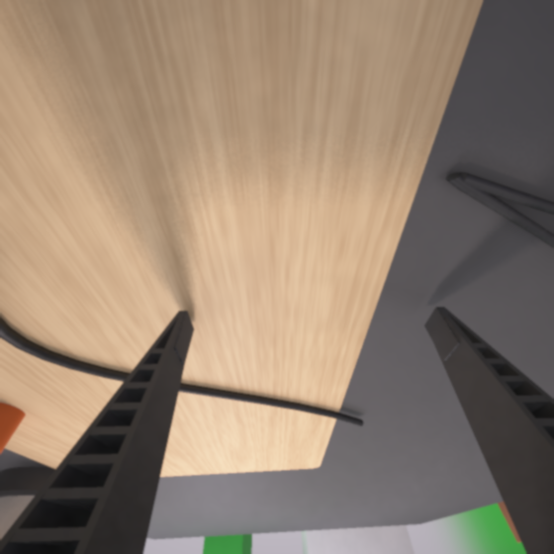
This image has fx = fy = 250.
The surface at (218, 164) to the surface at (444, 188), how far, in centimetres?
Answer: That's roughly 7.1 cm.
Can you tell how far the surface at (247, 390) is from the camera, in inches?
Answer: Close to 6.5 in.
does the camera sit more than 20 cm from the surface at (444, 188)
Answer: No.
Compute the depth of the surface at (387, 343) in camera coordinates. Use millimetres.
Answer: Maybe 139 mm.
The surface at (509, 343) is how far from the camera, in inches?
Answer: Close to 5.7 in.
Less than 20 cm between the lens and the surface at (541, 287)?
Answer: Yes.
